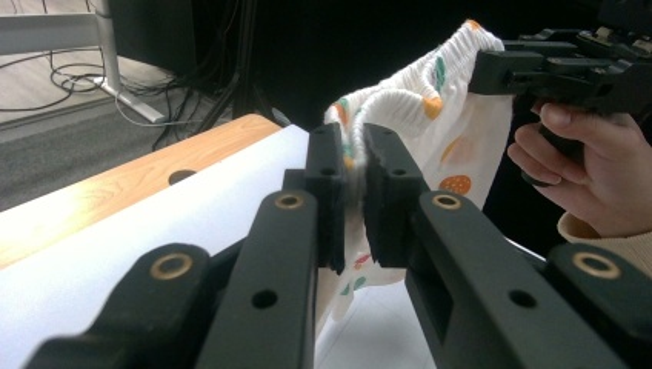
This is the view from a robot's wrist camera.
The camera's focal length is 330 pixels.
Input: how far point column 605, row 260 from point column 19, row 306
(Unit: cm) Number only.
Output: 42.2
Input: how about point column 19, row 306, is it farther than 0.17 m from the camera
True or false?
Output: True
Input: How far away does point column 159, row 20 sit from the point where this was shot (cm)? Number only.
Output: 160.0
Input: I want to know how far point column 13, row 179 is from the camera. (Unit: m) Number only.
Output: 1.190
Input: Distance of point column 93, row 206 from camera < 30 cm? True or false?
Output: False
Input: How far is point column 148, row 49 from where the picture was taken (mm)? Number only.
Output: 1738
